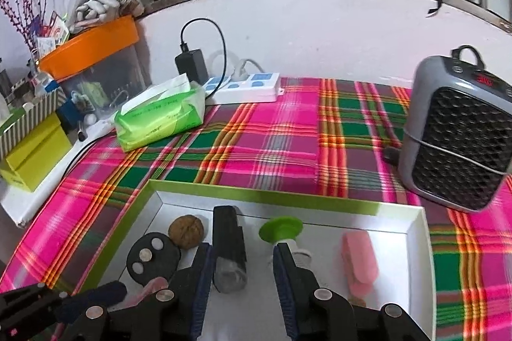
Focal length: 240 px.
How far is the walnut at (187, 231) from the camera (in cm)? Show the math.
Physical span ≈ 2.9 cm
Endpoints: (175, 244), (200, 219)
Span in the image = √((200 - 175)² + (244 - 219)²) = 35 px
Depth = focal length × physical span / span in the image = 240 × 2.9 / 35 = 19.9 cm
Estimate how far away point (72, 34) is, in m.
0.32
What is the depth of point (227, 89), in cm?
36.3
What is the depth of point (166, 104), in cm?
32.3
